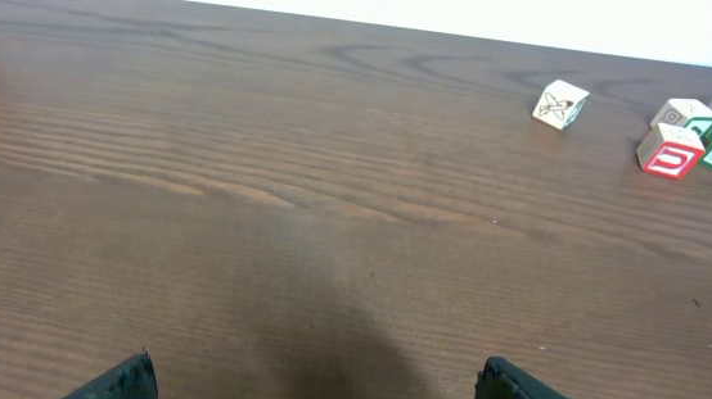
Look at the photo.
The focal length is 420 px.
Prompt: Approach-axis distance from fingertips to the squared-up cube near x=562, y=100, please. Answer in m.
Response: 0.31

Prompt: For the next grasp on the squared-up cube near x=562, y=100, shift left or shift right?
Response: right

